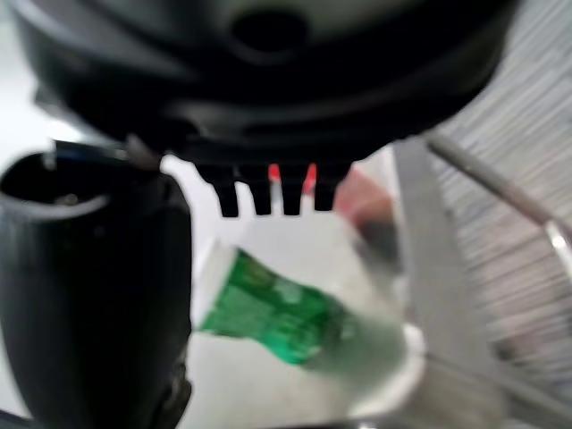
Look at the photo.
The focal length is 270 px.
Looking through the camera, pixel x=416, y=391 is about 12.4 cm away.
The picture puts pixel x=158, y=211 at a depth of 6.7 cm.
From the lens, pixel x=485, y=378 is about 13.1 cm away.
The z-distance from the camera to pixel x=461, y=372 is 12.7 cm.
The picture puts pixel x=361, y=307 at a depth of 16.2 cm.
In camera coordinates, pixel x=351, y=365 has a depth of 15.3 cm.
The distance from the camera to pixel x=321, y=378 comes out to 16.7 cm.
